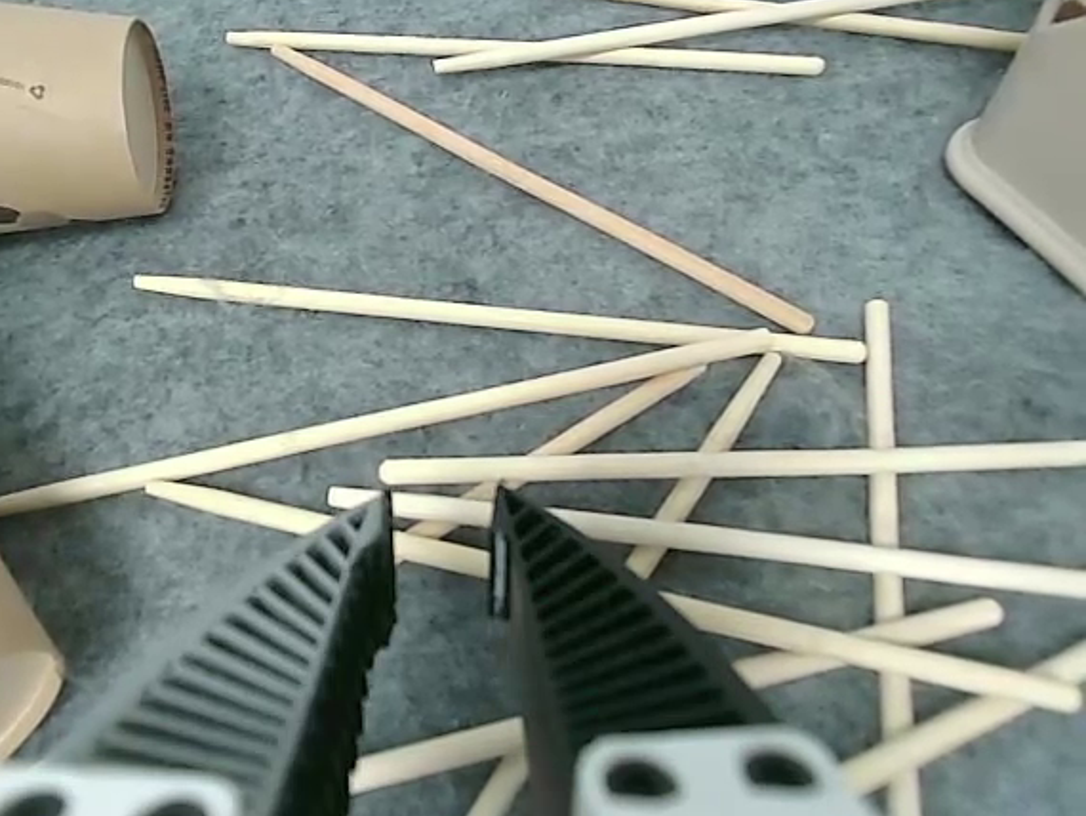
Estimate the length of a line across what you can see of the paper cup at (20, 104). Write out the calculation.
Physical size ≈ 5.4 cm
Edge pixels: (20, 6), (20, 229)
Apparent size = 229 - 6 = 223 px
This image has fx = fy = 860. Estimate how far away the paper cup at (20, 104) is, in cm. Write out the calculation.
Depth = focal length * physical size / apparent size = 860 * 5.4 / 223 = 20.8 cm
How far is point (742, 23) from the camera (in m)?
0.26
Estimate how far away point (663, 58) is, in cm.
25.4
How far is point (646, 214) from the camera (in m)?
0.23
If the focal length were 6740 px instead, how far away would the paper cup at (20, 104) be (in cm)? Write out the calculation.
Depth = focal length * physical size / apparent size = 6740 * 5.4 / 223 = 163.2 cm
